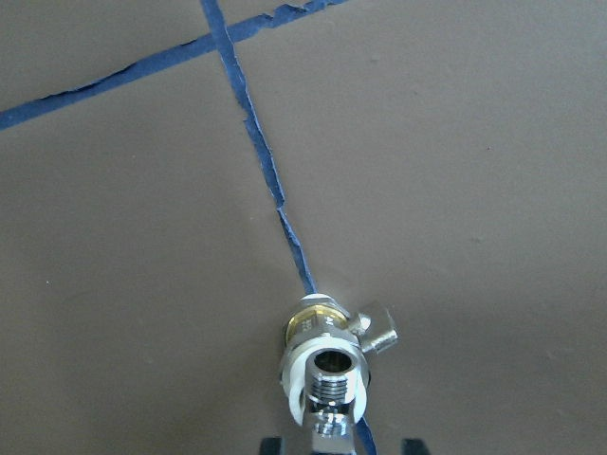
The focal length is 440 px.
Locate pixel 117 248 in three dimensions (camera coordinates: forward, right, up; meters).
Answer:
(0.274, -0.117, -0.014)

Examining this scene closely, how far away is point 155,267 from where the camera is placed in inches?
10.84

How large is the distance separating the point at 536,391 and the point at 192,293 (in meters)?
0.234

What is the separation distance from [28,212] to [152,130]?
0.305 ft

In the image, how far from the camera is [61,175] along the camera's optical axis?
10.52 inches

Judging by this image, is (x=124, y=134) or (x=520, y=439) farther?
(x=520, y=439)

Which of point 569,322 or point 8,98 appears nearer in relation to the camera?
point 8,98

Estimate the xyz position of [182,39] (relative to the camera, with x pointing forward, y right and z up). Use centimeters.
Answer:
(25.7, -7.2, 10.9)

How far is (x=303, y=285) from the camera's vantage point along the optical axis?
27.7cm

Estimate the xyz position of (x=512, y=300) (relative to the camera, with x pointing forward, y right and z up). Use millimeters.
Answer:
(280, 133, -47)

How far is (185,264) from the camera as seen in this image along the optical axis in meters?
0.275

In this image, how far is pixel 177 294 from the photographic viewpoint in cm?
27.8

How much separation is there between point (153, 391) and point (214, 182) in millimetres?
143

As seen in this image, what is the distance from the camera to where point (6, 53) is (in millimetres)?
257

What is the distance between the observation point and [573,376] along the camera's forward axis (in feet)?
0.940

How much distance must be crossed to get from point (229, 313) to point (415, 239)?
12.7 centimetres

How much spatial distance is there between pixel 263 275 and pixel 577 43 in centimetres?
23.4

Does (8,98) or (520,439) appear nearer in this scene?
(8,98)

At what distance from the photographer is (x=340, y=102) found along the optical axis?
26.2 centimetres

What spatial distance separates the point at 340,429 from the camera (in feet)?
0.554
